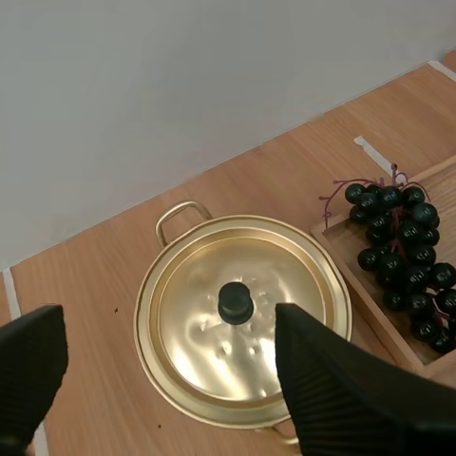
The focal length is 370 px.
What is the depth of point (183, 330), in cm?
29.0
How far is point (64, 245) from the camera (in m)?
0.44
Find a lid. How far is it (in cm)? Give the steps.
Location: (239, 319)
Opposite edges: (171, 402), (304, 233)
Size in pixels = √((304 - 171)² + (402 - 233)²) = 215 px
Physical size ≈ 16.8 cm
Depth = focal length · physical size / size in pixels = 370 · 16.8 / 215 = 28.9 cm
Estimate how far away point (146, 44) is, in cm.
30.6
